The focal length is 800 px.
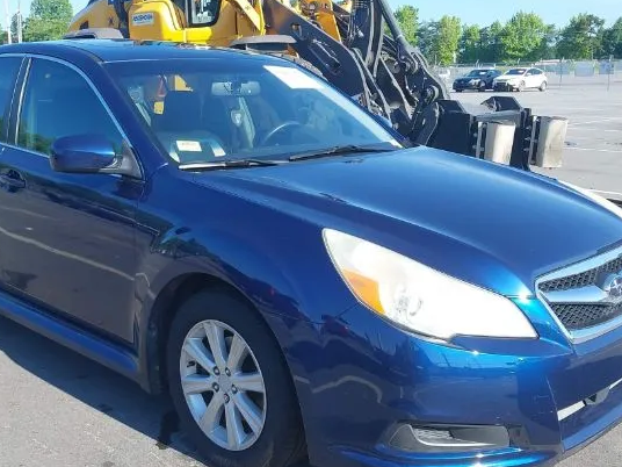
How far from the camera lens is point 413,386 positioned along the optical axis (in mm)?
2645

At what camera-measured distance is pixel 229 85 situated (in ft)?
13.7

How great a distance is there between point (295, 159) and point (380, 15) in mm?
6474

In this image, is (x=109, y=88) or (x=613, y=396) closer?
(x=613, y=396)

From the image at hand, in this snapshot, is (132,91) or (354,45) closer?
(132,91)

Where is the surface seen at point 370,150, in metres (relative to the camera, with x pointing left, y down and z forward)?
(-0.31, -0.43, 4.16)

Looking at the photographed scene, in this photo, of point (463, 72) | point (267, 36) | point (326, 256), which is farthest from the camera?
point (463, 72)

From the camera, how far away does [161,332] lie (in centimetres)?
342

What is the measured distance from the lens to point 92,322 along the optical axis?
149 inches

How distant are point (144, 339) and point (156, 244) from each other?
0.44 metres

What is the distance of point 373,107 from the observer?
919cm

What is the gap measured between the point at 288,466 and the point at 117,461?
727 millimetres

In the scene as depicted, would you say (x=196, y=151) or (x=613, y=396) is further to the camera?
(x=196, y=151)

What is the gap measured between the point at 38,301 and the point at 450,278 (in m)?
2.34

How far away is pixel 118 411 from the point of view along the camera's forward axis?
3776 mm

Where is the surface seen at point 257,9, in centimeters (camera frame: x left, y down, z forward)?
(72, -298, 1065)

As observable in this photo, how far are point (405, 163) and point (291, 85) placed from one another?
37.0 inches

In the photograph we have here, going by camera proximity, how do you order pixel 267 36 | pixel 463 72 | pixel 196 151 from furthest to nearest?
1. pixel 463 72
2. pixel 267 36
3. pixel 196 151

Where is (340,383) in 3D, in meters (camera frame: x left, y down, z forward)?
(-0.10, 0.51, 2.75)

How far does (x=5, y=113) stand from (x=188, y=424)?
217 centimetres

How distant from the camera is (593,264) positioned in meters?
3.11

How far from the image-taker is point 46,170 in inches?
156

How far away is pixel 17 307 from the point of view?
4253 millimetres
